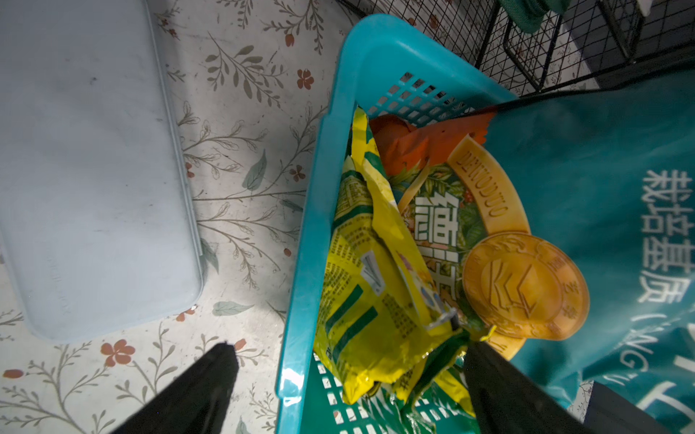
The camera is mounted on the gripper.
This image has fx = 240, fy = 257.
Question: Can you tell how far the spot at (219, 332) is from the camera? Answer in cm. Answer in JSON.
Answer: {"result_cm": 20.6}

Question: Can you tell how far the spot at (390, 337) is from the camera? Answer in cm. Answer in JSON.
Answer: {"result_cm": 10.5}

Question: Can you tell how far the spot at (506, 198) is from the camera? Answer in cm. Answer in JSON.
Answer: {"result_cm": 12.2}

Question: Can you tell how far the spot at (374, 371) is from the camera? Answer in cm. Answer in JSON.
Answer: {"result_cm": 11.2}

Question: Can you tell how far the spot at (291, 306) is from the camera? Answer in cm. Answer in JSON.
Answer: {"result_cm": 12.3}

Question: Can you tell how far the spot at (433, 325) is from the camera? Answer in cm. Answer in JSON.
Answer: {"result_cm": 9.3}

